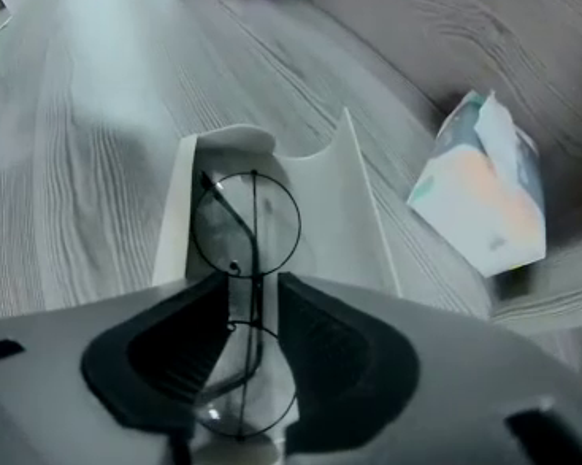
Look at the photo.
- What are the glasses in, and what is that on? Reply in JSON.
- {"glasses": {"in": "open pale holder"}, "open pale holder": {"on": "grey wood-grain surface"}}
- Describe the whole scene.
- A gripper with two black fingers reaches over a pair of round, thin-framed glasses lying in an open, pale case-like holder. The holder rests on a grey wood-grain surface. To the right is a soft-looking pack, mostly white with orange and green patches, with a white tissue-like piece sticking out of the top.
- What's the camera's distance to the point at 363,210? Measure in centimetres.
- Roughly 15.9 cm.
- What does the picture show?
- A gripper with black fingers is positioned over round, thin-framed glasses in an open pale holder on a wood-grain surface.
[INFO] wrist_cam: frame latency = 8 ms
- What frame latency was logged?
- 8 ms
